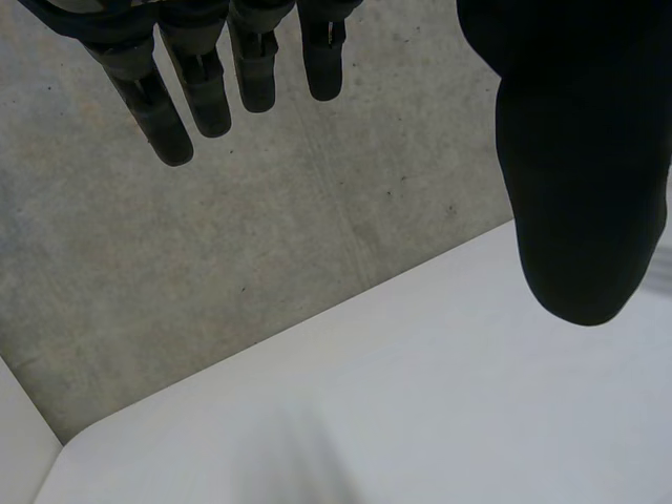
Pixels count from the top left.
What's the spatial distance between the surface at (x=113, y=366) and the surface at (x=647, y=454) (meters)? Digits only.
0.693

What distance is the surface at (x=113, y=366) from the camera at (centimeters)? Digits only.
66.4

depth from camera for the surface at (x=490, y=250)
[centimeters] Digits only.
74.1

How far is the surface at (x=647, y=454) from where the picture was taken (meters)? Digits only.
0.294

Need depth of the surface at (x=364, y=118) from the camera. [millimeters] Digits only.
720

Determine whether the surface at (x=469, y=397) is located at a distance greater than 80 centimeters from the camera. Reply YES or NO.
NO.

